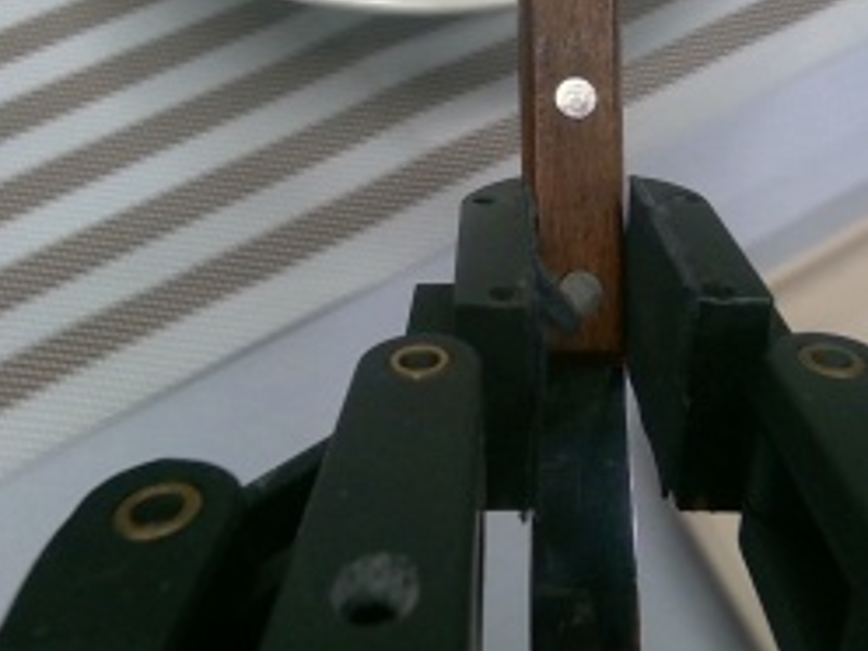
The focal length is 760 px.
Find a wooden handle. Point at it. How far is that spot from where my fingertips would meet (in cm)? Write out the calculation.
Where the fingertips would meet: pixel (565, 285), depth ≈ 11.4 cm
Wooden handle: pixel (568, 26), depth ≈ 10.0 cm
Forward = object depth - fingertip depth = 10.0 - 11.4 = -1.4 cm
Right of the fingertips ≈ -0.1 cm
Down from the fingertips ≈ -3.5 cm
Distance = √(forward² + right² + down²) = √((-1.4)² + (-0.1)² + (-3.5)²) = 3.8 cm
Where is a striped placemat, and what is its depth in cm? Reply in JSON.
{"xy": [106, 155], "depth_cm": 19.9}
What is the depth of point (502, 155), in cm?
20.3
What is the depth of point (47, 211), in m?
0.193
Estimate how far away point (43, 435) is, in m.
0.175
